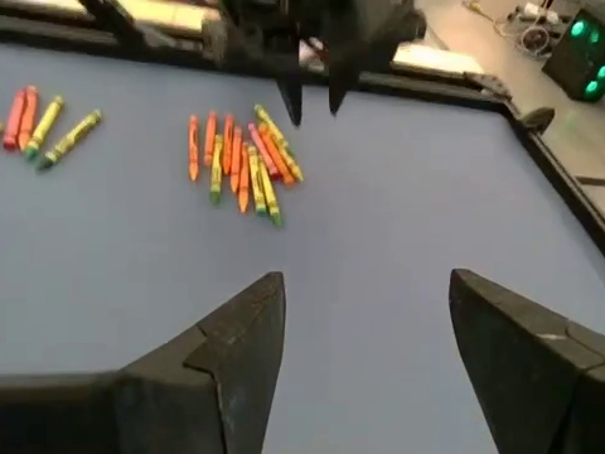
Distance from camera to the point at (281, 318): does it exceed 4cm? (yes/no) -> Yes.
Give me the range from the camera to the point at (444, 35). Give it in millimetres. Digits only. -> 3213
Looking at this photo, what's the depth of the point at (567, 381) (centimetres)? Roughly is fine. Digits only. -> 6
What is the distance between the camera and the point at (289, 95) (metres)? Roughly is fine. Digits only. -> 0.34
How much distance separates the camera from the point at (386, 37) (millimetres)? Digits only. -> 261
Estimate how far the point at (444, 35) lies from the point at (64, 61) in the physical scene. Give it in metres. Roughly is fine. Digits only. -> 3.37
